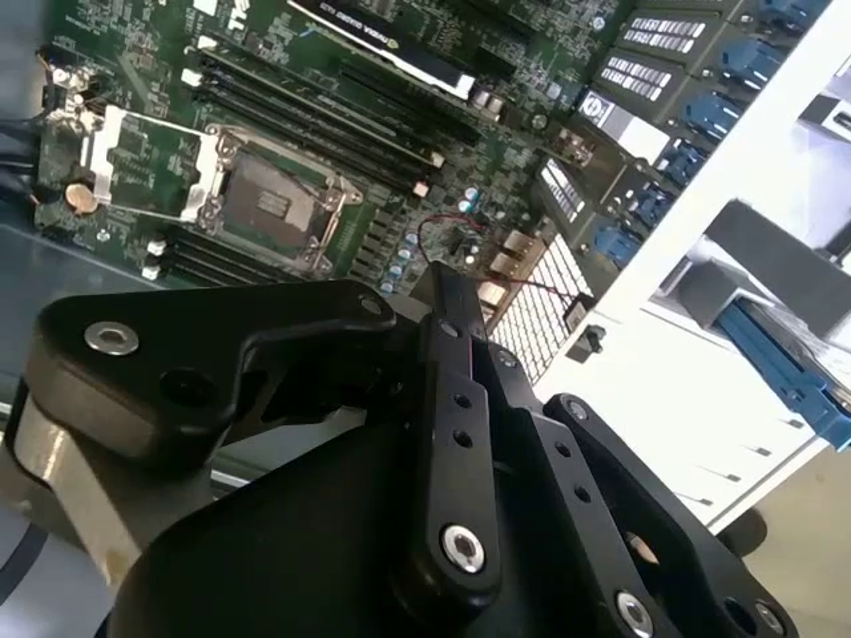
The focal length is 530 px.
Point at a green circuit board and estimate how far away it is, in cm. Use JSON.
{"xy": [273, 53], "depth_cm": 29.6}
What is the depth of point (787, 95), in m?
0.167
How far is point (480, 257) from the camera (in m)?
0.356
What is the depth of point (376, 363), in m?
0.110
